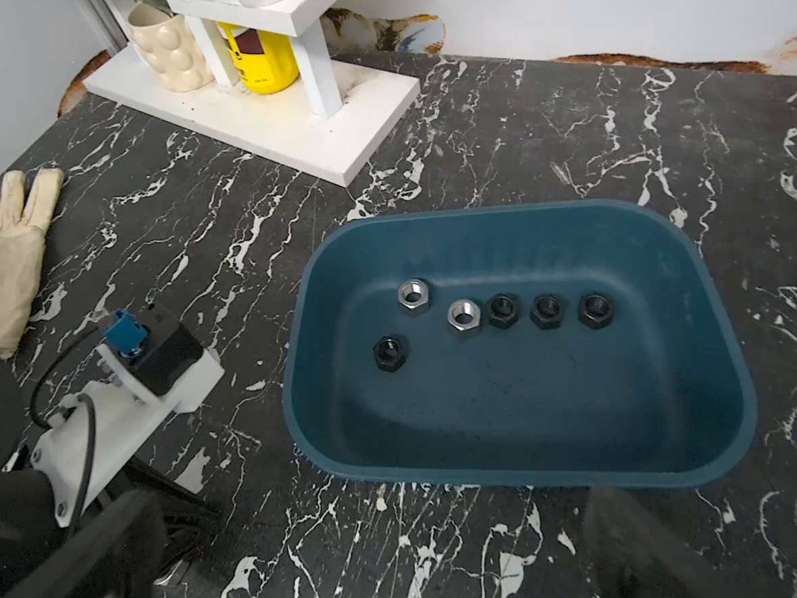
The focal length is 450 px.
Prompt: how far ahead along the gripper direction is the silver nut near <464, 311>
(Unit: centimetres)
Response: 22

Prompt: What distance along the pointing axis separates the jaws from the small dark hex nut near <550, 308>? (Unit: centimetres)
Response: 22

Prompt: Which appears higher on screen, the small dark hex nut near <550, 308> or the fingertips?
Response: the small dark hex nut near <550, 308>

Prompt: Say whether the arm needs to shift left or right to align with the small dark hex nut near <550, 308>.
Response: right

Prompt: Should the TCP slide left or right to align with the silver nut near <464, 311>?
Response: right

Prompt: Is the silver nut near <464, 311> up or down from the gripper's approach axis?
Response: down

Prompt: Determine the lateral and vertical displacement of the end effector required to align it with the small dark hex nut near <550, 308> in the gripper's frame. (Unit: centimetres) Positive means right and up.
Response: (12, -9)

